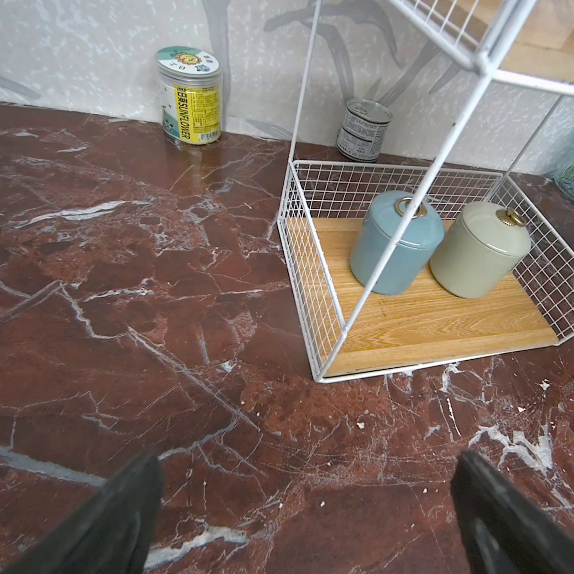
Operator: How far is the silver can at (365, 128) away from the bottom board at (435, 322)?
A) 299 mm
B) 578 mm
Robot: A)
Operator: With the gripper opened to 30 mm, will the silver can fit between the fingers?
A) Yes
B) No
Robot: B)
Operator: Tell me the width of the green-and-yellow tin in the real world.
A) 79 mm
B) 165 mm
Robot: A)
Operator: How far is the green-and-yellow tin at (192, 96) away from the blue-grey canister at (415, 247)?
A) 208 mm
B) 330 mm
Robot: B)
